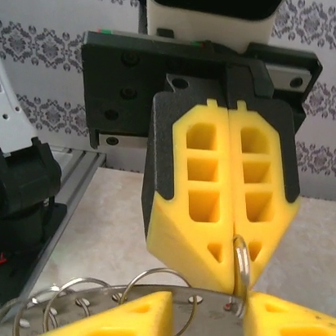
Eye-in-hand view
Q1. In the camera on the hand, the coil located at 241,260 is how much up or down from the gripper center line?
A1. Up by 9 mm

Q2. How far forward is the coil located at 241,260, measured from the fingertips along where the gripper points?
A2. 10 mm

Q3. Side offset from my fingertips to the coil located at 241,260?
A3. Right by 10 mm

